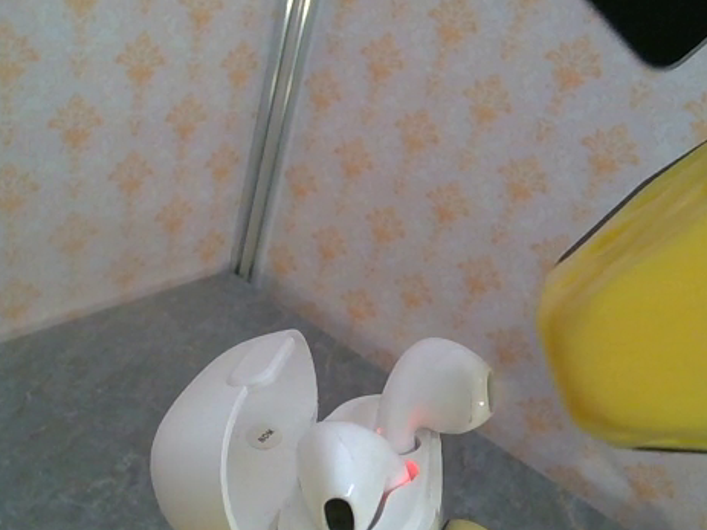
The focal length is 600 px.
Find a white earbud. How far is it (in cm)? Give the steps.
Location: (439, 387)
Opposite edges: (379, 409), (488, 370)
Span in the image = √((488 - 379)² + (409 - 370)²) = 116 px
True span ≈ 1.8 cm
Depth = focal length · true span / span in the image = 600 · 1.8 / 116 = 9.3 cm
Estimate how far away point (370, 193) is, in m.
0.774
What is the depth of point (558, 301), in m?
0.075
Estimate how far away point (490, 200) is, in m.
0.690
